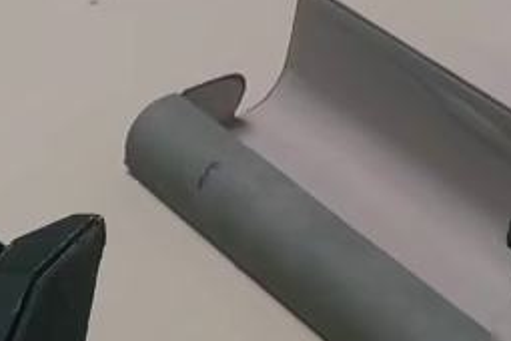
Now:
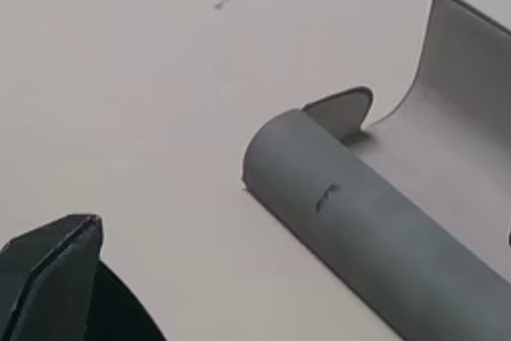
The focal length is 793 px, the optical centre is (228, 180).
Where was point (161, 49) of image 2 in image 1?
[31, 38]
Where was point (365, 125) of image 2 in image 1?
[241, 110]
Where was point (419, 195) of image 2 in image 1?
[291, 175]
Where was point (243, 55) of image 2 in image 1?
[114, 45]
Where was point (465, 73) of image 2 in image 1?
[329, 60]
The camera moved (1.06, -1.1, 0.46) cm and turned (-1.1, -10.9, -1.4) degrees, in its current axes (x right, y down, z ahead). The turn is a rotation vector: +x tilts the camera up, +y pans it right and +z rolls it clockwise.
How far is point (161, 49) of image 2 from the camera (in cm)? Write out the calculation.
Match in image 1: (31, 38)
Lens distortion: small
With the camera's turn undone = (31, 38) rotated by (1.1, 10.9, 1.4) degrees = (189, 24)
Disparity in x = 189 - 161 = 28 px
Pixels from centre = 189 - 228 = -39 px
Depth = (focal length · move right - pixels from centre · move ahead) / disparity = (793 · 1.06 - (-39) · 0.46) / 28 = (840.58 - (-17.94)) / 28 = 858.52 / 28 = 30.7 cm
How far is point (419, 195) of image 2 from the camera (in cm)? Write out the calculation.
Match in image 1: (291, 175)
Lens distortion: small
With the camera's turn undone = (291, 175) rotated by (1.1, 10.9, 1.4) degrees = (447, 163)
Disparity in y = 163 - 195 = -32 px
Pixels from centre = 163 - 180 = -17 px
Depth = (focal length · move down - pixels from centre · move ahead) / disparity = (793 · (-1.1) - (-17) · 0.46) / (-32) = (-872.3 - (-7.82)) / (-32) = -864.48 / (-32) = 27.0 cm
